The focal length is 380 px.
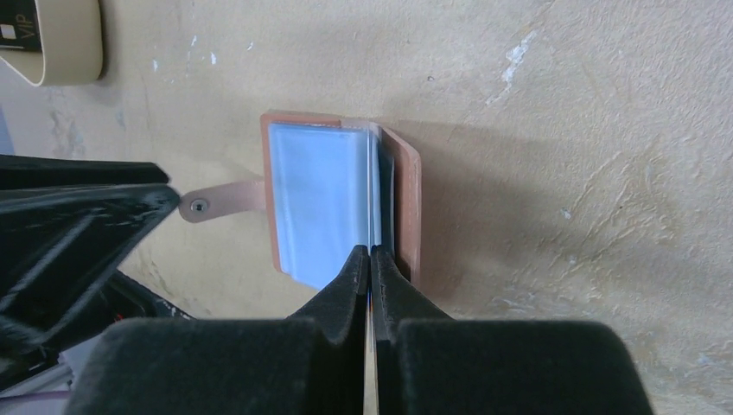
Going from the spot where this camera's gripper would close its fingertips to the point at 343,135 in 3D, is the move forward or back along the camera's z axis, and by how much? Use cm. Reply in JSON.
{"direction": "forward", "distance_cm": 3.0}

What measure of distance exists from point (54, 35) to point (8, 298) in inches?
8.81

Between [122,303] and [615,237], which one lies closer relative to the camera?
[615,237]

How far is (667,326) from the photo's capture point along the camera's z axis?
13.8 centimetres

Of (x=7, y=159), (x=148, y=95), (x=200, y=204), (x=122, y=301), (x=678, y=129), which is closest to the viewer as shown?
(x=678, y=129)

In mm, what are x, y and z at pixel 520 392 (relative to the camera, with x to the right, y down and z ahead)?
(12, 14, 30)

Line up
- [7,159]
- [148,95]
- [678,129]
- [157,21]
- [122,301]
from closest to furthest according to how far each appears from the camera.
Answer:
1. [678,129]
2. [7,159]
3. [157,21]
4. [148,95]
5. [122,301]

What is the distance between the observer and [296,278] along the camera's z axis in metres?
0.232

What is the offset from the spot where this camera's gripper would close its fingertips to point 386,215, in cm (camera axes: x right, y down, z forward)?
(0.8, -1.4, 3.1)

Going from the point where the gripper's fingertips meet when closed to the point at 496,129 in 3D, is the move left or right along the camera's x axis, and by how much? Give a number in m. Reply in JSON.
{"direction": "right", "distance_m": 0.052}

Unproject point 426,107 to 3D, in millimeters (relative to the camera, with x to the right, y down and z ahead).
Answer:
(24, -47, 168)

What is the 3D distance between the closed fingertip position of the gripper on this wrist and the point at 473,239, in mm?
53

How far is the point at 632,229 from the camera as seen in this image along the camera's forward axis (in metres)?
0.136

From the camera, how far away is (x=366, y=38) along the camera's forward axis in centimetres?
17.5

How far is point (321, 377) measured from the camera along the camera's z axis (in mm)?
42

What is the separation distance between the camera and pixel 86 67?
30.1 centimetres

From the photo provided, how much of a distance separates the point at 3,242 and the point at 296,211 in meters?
0.123

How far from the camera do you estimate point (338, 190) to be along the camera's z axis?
0.632 feet

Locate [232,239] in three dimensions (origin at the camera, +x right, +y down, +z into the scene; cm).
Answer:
(-10.7, 1.9, 28.3)

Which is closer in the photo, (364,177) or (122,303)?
(364,177)

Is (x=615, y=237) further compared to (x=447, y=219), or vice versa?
(x=447, y=219)

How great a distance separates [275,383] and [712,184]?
0.150 metres

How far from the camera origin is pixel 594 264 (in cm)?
14.7

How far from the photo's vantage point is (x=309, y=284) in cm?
22.5

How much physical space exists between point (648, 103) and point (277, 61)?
17.6cm

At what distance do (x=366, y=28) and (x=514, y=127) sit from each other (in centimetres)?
8.2

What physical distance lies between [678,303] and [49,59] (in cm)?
40.8
